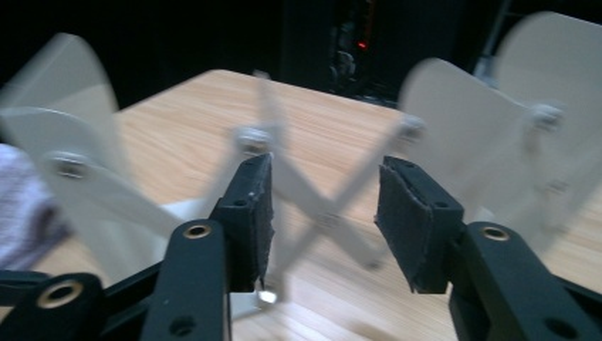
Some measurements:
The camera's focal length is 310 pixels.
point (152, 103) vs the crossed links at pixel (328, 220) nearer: The crossed links at pixel (328, 220)
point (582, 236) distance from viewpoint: 27.9 centimeters
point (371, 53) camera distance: 185.5 centimeters
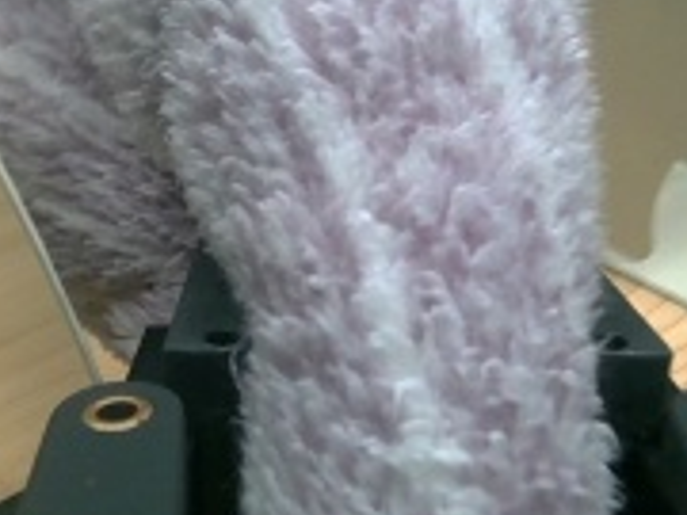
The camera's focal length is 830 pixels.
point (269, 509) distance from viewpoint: 7.0 centimeters
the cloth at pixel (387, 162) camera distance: 7.5 centimeters
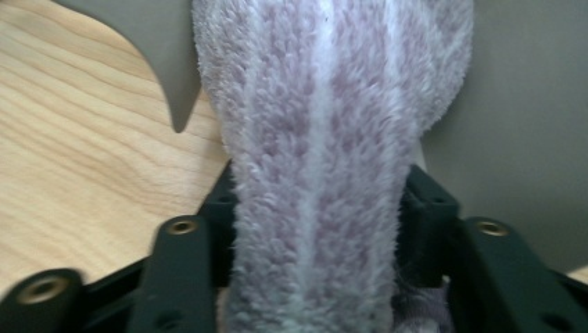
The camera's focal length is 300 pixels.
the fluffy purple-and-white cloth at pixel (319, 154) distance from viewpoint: 6.7 centimeters
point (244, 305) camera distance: 6.8 centimeters
